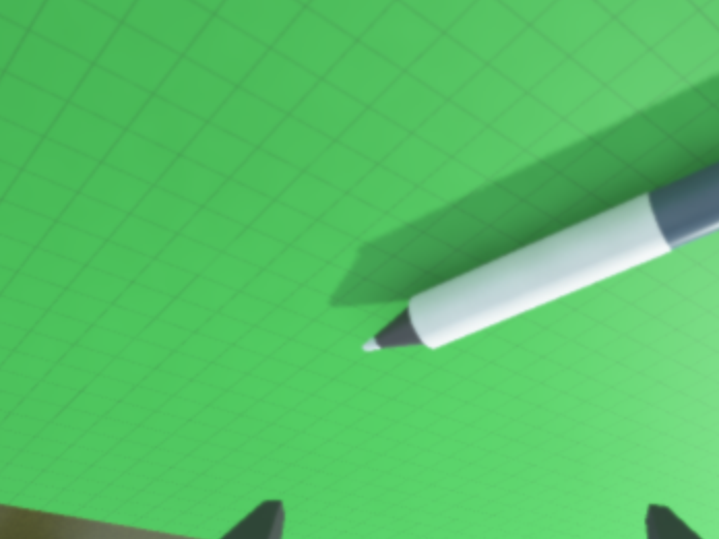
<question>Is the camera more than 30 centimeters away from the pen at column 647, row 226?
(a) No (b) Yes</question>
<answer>a</answer>
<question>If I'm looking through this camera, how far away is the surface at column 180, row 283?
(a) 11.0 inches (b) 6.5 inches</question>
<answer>b</answer>
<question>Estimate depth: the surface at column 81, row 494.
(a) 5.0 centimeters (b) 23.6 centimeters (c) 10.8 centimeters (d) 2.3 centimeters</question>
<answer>b</answer>
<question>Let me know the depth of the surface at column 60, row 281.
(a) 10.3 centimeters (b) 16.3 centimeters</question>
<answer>b</answer>
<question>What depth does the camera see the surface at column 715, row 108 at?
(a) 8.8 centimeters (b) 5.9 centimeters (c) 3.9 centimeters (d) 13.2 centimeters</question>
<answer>d</answer>
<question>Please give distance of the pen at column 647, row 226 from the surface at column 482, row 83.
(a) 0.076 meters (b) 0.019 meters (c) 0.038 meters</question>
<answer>c</answer>
